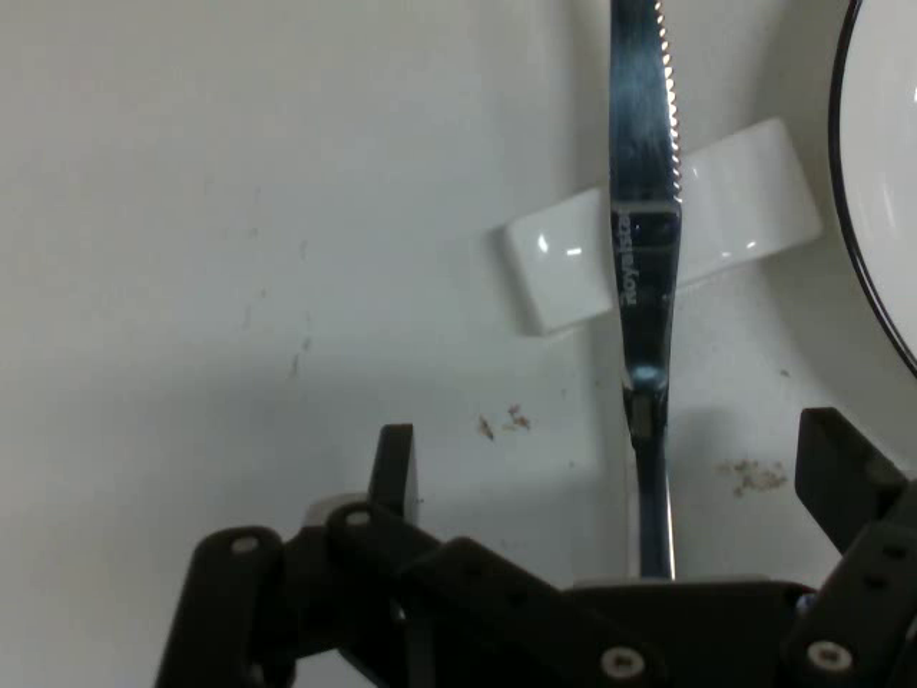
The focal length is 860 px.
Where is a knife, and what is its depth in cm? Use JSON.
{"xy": [642, 271], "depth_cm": 21.6}
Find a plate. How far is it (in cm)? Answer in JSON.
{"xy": [877, 172], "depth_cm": 20.2}
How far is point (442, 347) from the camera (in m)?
0.237
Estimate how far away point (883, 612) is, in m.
0.098
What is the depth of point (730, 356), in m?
0.228
